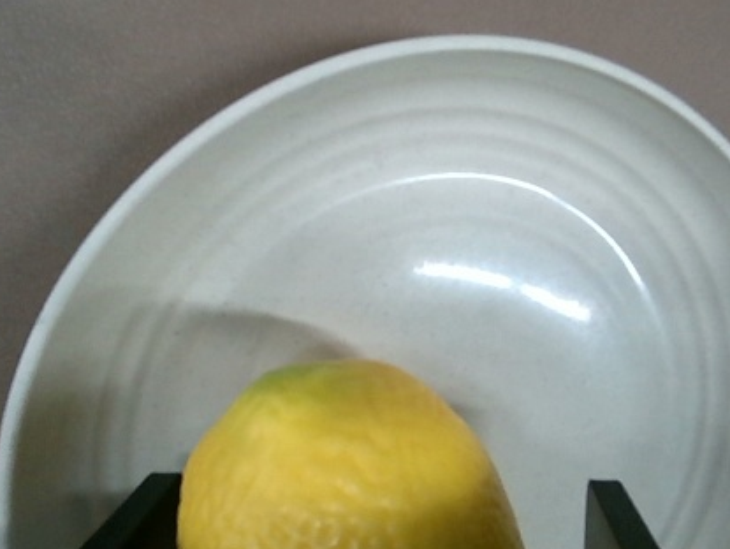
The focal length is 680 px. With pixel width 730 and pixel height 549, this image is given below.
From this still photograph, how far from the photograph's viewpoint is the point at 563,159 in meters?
0.160

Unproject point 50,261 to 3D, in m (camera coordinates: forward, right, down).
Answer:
(0.151, -0.067, -0.003)

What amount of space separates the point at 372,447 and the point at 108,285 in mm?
60

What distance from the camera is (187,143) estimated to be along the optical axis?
0.410 ft

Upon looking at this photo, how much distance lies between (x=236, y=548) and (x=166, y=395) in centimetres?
4.8

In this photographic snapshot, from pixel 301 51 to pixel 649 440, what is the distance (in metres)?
0.139

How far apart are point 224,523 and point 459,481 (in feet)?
0.134

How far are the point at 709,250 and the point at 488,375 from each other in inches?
2.60

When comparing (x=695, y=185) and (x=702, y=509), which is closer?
(x=695, y=185)

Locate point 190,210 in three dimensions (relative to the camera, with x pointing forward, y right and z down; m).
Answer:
(0.139, -0.034, -0.013)

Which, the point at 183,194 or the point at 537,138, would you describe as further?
the point at 537,138

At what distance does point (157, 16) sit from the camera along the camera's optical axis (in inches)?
5.78

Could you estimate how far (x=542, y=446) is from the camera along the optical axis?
0.589 ft

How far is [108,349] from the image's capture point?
14.4 centimetres

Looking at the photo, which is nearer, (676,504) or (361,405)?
(361,405)

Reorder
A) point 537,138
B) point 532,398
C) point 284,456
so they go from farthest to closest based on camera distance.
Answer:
point 532,398 > point 537,138 > point 284,456

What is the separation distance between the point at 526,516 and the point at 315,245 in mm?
94

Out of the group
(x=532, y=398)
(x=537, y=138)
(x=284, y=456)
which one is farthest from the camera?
(x=532, y=398)

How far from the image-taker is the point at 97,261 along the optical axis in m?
0.128

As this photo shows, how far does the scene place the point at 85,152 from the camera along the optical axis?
0.149 m

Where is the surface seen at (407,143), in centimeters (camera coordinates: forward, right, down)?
(15.1, 1.0, -2.9)

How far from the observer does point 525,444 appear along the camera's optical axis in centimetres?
17.8

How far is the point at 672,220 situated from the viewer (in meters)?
0.167
